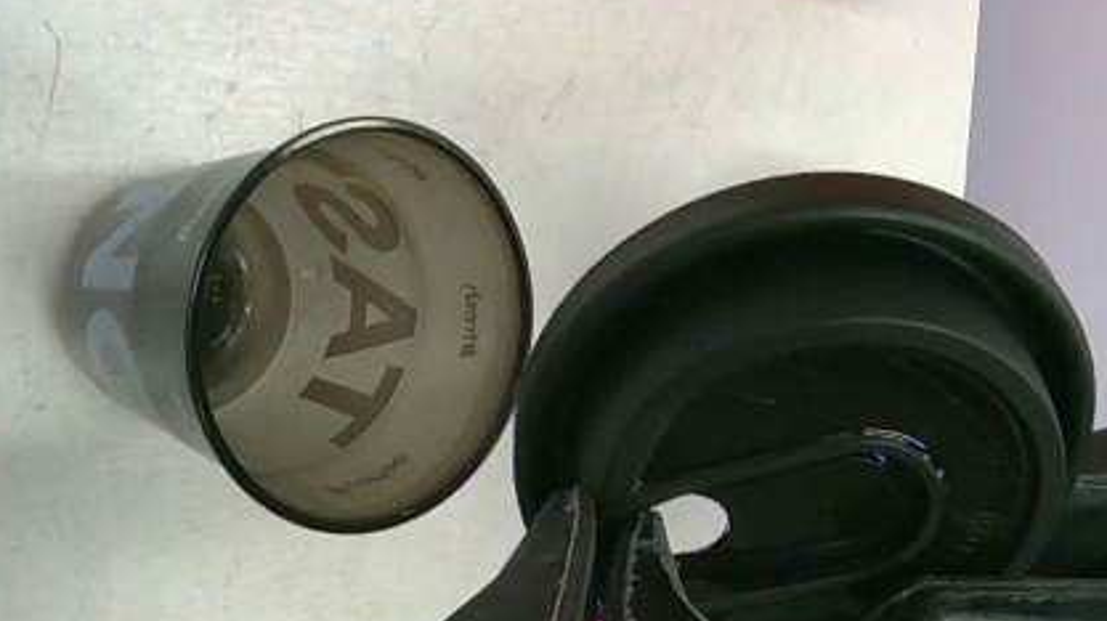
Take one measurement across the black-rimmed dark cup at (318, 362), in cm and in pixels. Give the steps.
Physical size ≈ 8.1 cm
Edge pixels: (254, 155), (369, 528)
Size in the image = sqrt((369 - 254)^2 + (528 - 155)^2) = 390 px
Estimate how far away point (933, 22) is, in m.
0.603
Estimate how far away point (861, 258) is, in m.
0.138
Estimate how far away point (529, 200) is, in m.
0.379
